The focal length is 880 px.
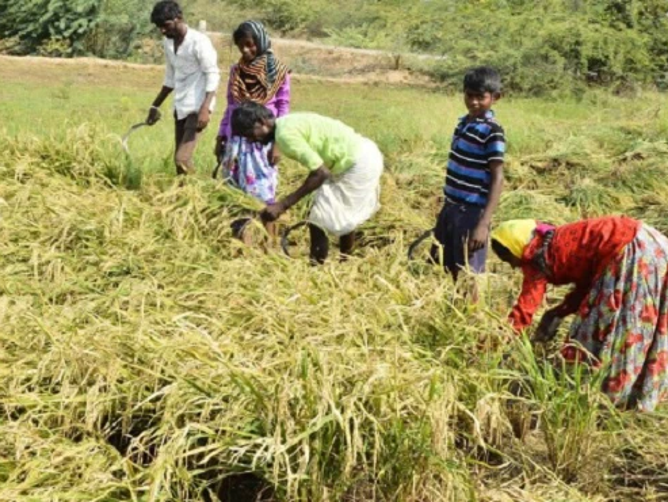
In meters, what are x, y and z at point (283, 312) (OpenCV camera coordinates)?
(-0.19, 0.23, 3.35)

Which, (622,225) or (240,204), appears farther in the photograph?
(240,204)

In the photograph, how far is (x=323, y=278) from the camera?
382 cm

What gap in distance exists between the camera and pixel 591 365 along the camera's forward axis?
352 centimetres

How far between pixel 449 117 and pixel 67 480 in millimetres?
8019

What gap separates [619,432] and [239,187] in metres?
2.83

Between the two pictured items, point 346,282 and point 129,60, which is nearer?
point 346,282

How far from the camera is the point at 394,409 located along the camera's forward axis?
2810 mm

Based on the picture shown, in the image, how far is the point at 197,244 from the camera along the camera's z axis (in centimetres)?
470

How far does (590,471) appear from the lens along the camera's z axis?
3.14 meters

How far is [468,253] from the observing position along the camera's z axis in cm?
421

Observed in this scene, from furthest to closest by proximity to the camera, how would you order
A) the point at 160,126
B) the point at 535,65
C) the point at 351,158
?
1. the point at 535,65
2. the point at 160,126
3. the point at 351,158

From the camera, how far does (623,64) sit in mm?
15030

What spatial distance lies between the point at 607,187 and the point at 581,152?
1.03 metres

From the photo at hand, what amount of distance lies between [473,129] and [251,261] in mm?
1215

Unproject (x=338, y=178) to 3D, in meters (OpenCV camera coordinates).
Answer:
(0.02, -0.38, 4.63)

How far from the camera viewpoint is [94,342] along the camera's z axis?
10.2 ft

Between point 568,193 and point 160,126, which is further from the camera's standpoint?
point 160,126

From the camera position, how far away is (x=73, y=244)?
186 inches

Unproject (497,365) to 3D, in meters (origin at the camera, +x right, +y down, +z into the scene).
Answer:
(0.63, 0.44, 3.41)

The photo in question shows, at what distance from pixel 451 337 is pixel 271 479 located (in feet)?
3.63

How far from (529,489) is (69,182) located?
12.8ft

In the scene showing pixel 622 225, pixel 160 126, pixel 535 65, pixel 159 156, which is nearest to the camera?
pixel 622 225
